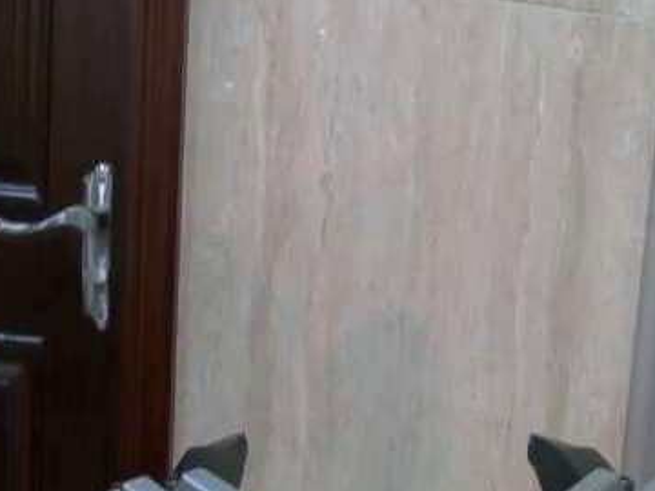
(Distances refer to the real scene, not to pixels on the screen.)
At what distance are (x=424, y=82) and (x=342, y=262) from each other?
17.2 cm

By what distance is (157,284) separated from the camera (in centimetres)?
62.7

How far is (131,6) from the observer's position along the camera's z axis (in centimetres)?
62.0

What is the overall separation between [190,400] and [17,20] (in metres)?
0.405

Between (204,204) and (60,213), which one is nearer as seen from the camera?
(204,204)

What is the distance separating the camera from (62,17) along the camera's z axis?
725mm

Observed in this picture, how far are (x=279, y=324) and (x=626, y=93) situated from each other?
0.431 meters

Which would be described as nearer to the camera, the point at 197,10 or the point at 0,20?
the point at 197,10

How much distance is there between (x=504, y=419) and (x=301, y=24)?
400mm

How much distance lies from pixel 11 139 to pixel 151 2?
25.7 cm

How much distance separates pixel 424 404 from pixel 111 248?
15.84 inches

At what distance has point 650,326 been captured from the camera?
630 millimetres

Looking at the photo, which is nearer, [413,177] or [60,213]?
[413,177]

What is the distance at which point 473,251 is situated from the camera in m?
0.646

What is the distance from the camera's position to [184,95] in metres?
0.620

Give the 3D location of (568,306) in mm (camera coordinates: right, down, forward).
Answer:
(274, 52, 650)

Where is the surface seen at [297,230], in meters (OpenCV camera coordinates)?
(-0.032, -0.013, 0.645)

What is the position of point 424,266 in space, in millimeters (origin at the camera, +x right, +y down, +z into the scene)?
(109, 17, 647)

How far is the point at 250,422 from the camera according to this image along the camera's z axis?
661mm

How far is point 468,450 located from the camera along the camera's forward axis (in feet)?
2.164

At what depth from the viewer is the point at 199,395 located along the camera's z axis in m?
0.657
